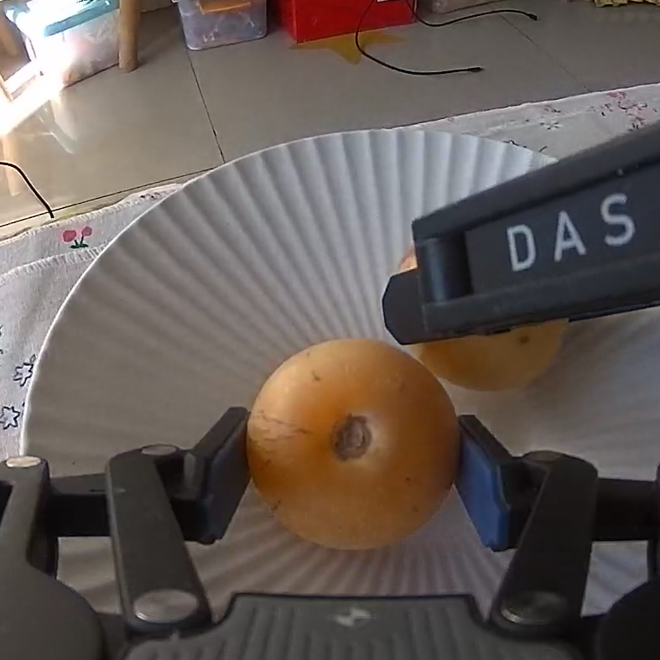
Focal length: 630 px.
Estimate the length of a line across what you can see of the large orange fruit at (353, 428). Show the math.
Actual size ≈ 4.8 cm
Edges: (353, 340), (353, 548)
Size in the image = 548 - 340 = 208 px
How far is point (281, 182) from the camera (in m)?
0.212
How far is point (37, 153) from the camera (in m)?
0.818
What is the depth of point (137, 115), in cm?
87.2
